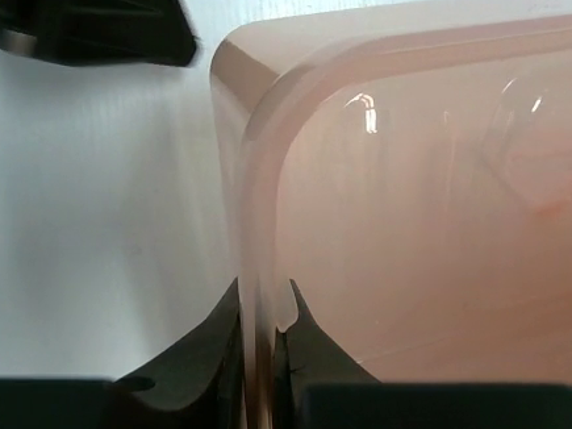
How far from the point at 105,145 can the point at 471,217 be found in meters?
0.198

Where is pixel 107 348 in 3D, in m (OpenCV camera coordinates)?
(-0.106, 0.079, 0.302)

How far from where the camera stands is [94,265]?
0.965 feet

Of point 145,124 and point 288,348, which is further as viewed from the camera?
point 145,124

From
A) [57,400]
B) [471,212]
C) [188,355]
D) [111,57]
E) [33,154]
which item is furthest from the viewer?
[33,154]

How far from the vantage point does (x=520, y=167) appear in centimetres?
25.5

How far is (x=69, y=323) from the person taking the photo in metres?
0.297

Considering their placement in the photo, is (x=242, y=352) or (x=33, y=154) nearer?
(x=242, y=352)

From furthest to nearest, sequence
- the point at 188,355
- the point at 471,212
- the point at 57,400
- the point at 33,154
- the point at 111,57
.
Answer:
1. the point at 33,154
2. the point at 471,212
3. the point at 111,57
4. the point at 188,355
5. the point at 57,400

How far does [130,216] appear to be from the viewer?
0.963 ft

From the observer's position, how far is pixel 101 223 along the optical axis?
0.292 m

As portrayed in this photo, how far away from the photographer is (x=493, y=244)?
0.266m

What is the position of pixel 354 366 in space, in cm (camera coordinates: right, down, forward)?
(1.1, 2.5, 8.5)

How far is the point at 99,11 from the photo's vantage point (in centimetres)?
20.4

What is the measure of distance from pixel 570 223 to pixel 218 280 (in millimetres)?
203

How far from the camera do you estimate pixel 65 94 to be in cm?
27.9

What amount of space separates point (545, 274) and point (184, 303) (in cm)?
21.0

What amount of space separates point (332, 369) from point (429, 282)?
190 mm

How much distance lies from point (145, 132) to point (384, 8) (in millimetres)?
151

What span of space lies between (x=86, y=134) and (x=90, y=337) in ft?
0.383

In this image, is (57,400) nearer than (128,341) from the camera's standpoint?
Yes

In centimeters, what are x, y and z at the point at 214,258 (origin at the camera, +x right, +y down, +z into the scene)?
(-4.2, 2.6, 30.5)

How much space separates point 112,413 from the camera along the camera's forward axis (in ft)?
0.121
